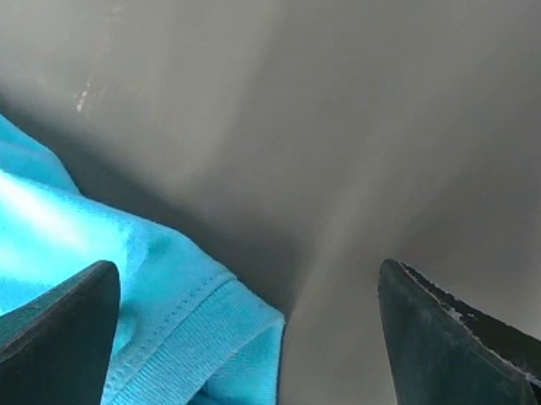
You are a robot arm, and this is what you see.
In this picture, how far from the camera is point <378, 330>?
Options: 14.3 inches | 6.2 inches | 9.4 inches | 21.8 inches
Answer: 6.2 inches
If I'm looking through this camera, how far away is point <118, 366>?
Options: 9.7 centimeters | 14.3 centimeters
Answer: 14.3 centimeters
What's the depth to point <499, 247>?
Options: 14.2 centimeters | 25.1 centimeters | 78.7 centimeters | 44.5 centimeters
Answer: 14.2 centimeters
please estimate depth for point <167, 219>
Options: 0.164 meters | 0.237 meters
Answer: 0.164 meters
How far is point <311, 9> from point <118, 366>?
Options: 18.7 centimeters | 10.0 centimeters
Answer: 10.0 centimeters
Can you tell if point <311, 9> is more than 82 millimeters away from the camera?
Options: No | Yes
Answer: Yes
